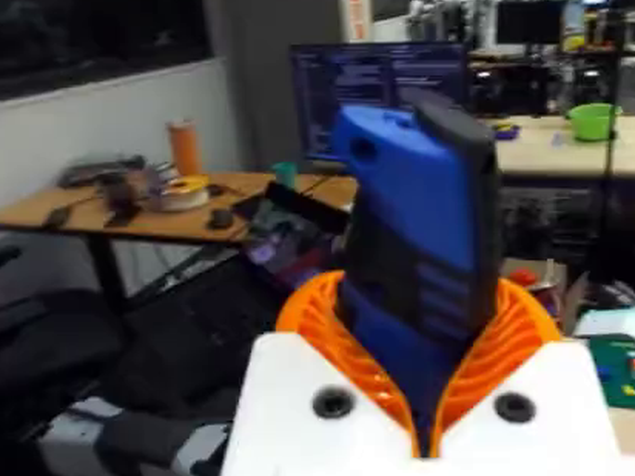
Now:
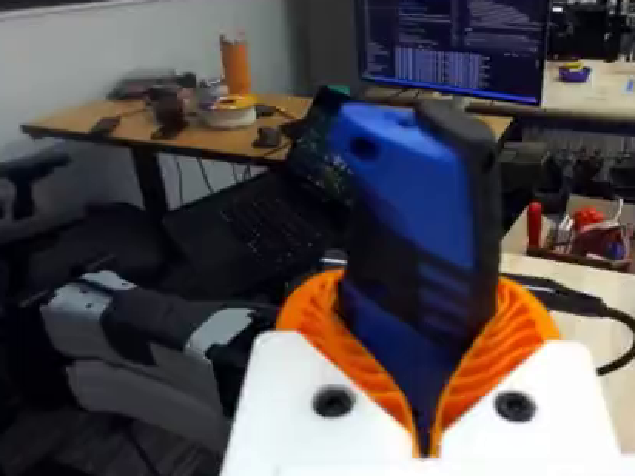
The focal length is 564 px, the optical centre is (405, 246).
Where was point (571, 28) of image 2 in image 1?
[498, 89]
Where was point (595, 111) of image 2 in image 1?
[526, 167]
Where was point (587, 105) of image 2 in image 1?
[519, 161]
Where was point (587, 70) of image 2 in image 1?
[517, 127]
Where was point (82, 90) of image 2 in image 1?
[30, 180]
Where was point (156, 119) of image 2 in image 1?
[108, 205]
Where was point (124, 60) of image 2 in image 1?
[71, 147]
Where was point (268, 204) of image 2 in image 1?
[228, 294]
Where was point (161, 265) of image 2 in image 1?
[118, 352]
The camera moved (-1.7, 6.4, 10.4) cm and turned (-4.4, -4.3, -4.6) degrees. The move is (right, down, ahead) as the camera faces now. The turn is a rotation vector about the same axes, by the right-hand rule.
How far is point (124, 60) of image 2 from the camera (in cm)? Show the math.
Match in image 1: (71, 147)
Lens distortion: small
With the camera's turn undone = (71, 147) rotated by (4.4, 4.3, 4.6) degrees = (131, 82)
Parallax in y = 82 - 60 = 22 px
Pixels from centre = 82 - 246 = -164 px
Depth = (focal length * move down - pixels from centre * move ahead) / parallax = (564 * 6.4 - (-164) * 10.4) / 22 = (3609.6 - (-1705.6)) / 22 = 5315.2 / 22 = 241.6 cm
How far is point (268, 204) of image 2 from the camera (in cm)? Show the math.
Match in image 1: (228, 294)
Lens distortion: small
With the camera's turn undone = (228, 294) rotated by (4.4, 4.3, 4.6) degrees = (272, 238)
Parallax in y = 238 - 204 = 34 px
Pixels from centre = 238 - 246 = -8 px
Depth = (focal length * move down - pixels from centre * move ahead) / parallax = (564 * 6.4 - (-8) * 10.4) / 34 = (3609.6 - (-83.2)) / 34 = 3692.8 / 34 = 108.6 cm
